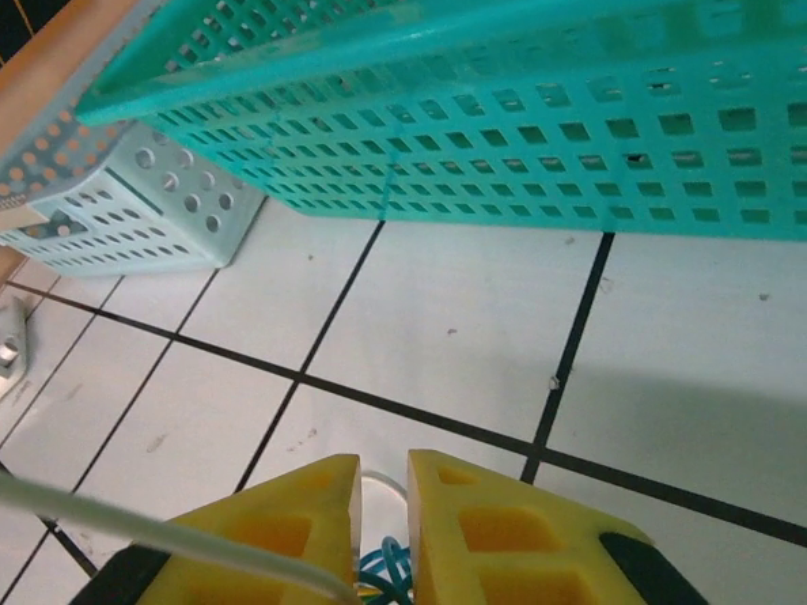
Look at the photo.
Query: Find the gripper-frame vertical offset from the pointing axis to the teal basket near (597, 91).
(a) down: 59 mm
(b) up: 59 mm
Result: (b) up: 59 mm
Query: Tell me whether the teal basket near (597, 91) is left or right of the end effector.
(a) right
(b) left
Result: (a) right
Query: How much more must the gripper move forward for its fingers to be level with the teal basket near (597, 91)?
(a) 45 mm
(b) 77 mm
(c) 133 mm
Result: (a) 45 mm
